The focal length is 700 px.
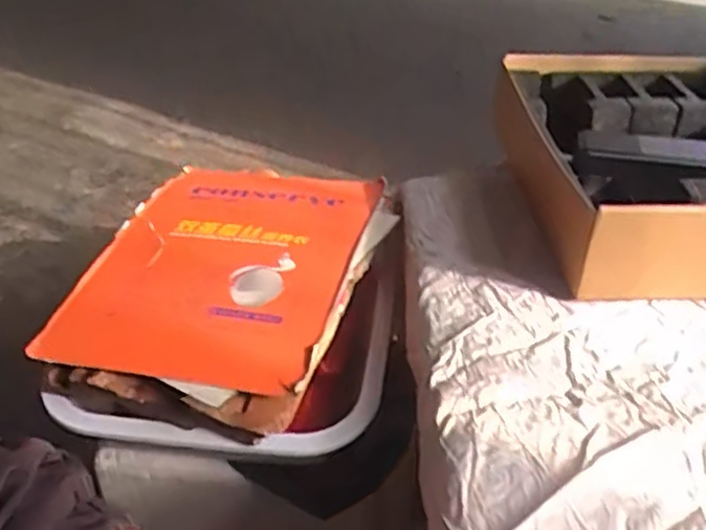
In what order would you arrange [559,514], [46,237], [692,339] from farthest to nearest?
[46,237]
[692,339]
[559,514]

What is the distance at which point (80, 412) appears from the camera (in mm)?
572

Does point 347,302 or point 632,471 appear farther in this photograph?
point 347,302

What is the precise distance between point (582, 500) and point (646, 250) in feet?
0.71

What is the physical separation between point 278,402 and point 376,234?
221mm

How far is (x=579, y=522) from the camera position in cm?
41.9

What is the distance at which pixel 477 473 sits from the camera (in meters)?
0.45

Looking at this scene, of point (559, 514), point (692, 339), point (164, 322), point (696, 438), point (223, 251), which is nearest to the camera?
point (559, 514)

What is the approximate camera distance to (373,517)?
0.60 meters

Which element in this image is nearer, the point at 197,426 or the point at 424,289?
the point at 197,426

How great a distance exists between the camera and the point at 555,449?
18.19 inches

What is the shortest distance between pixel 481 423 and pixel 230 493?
0.26m

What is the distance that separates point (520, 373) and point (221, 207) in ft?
1.25

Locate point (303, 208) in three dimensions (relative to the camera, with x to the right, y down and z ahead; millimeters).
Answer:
(-52, -58, 730)

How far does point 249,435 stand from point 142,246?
22.7 centimetres

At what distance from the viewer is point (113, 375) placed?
554 mm

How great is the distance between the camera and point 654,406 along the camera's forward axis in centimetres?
48.7

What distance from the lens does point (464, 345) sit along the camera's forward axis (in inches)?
21.38

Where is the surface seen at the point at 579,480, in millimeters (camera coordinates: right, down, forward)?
(141, 134, 436)

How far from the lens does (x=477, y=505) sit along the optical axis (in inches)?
17.17

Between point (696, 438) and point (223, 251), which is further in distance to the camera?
point (223, 251)

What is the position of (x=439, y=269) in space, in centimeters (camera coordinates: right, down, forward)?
(7.7, 0.4, 62.6)

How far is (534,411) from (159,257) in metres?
0.37
